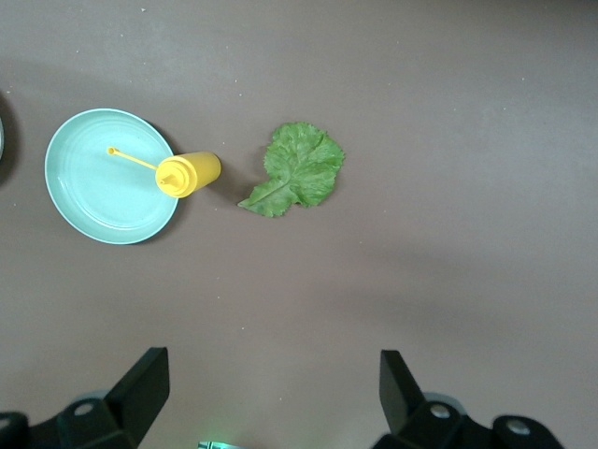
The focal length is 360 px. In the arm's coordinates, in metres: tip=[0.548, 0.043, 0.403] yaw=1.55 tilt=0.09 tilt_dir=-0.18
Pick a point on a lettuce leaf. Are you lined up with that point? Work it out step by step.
Lettuce leaf: pixel (304, 159)
Where the gripper would land: (295, 210)
Gap right in the picture: about 0.013 m
Gap up in the picture: about 0.078 m
Picture right, in the arm's axes = (cos(yaw), sin(yaw)) = (cos(1.55), sin(1.55)) = (0.021, 1.000)
Picture up, in the arm's axes = (-sin(yaw), cos(yaw)) = (-1.000, 0.021)
Move = gap right * picture right + gap up * picture up = 0.013 * (0.021, 1.000) + 0.078 * (-1.000, 0.021) = (-0.078, 0.015) m
New position = tip + move = (0.548, 0.043) + (-0.078, 0.015) = (0.470, 0.058) m
Distance to move = sqrt((-0.078)^2 + 0.015^2) = 0.079 m
Lined up (within 0.02 m)? 0.079 >= 0.02, so no
